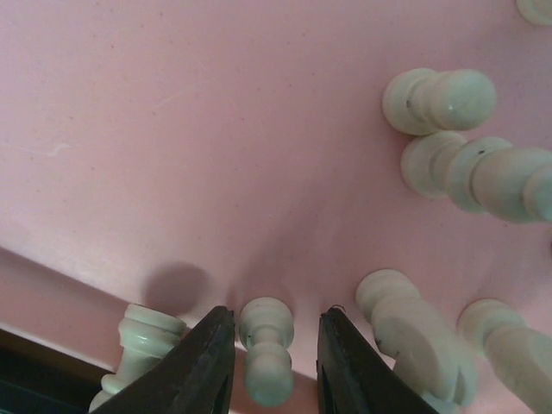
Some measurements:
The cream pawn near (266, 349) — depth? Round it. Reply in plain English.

The cream pawn near (266, 349) appears at a camera distance of 0.08 m.

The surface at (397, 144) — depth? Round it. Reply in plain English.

The range from the camera to the surface at (397, 144) is 0.09 m.

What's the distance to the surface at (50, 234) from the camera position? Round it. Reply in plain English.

The surface at (50, 234) sits 0.09 m from the camera.

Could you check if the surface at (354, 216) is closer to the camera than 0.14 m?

yes

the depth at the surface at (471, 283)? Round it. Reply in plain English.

The camera is separated from the surface at (471, 283) by 0.10 m.

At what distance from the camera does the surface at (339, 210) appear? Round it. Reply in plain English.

The surface at (339, 210) sits 0.09 m from the camera.

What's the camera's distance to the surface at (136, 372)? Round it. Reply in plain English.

From the viewpoint of this photo, the surface at (136, 372) is 0.08 m away.

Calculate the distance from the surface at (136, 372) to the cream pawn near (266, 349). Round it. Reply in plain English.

As the crow flies, the surface at (136, 372) to the cream pawn near (266, 349) is 0.03 m.

